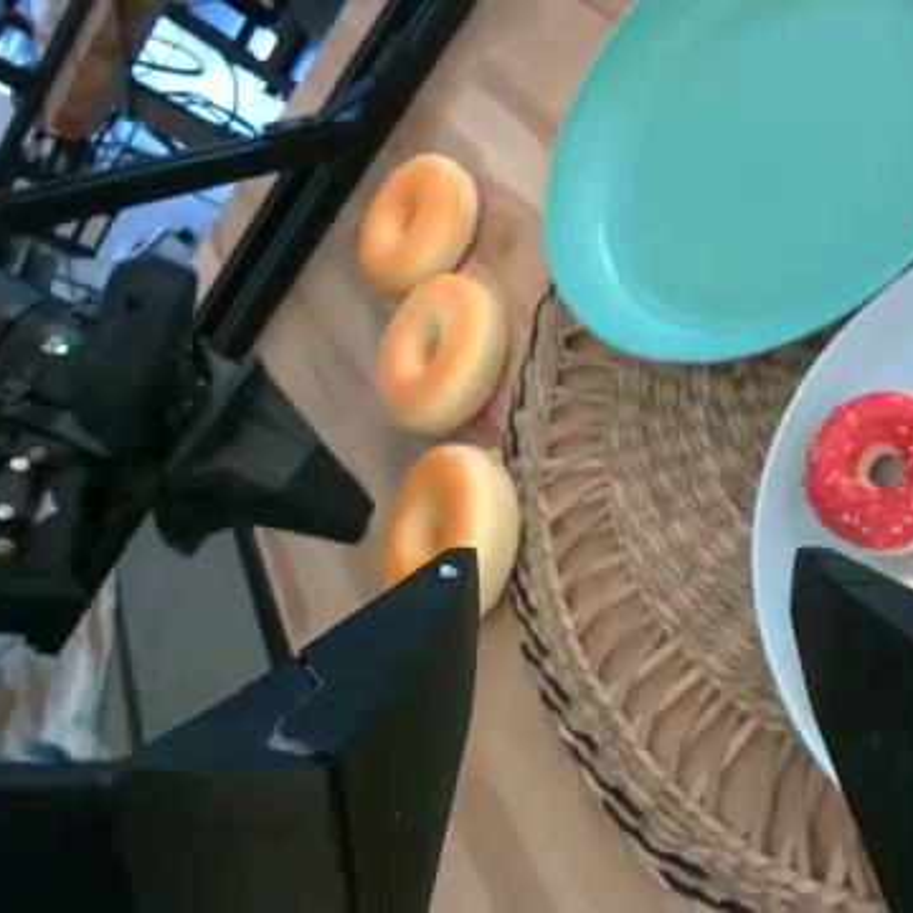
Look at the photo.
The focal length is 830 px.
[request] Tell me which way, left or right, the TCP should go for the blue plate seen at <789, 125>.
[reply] Right
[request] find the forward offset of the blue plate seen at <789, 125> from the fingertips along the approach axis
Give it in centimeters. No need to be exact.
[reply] 25 cm
